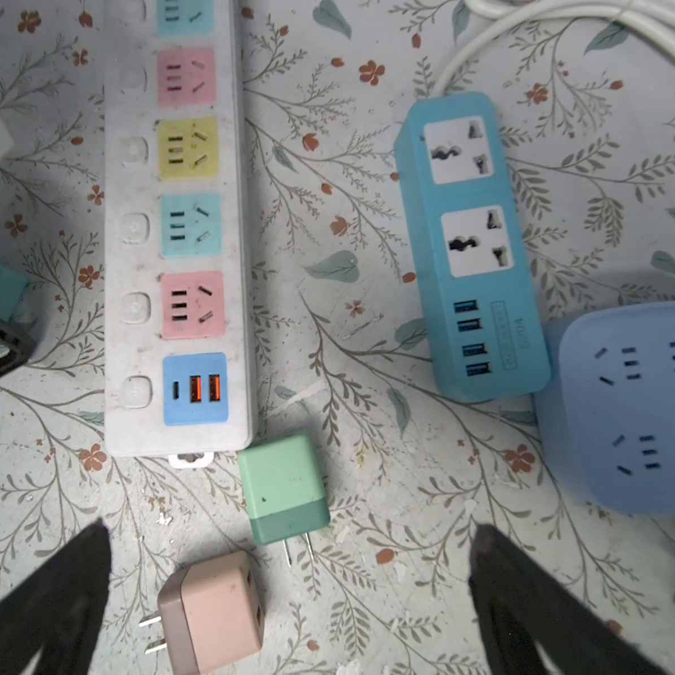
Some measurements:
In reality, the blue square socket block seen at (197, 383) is 3.3 cm wide.
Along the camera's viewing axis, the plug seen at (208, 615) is 19.0 cm out.
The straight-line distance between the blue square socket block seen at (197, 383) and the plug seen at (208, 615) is 10.8 cm.
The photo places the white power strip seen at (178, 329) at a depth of 20.3 cm.
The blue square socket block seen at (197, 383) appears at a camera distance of 20.3 cm.
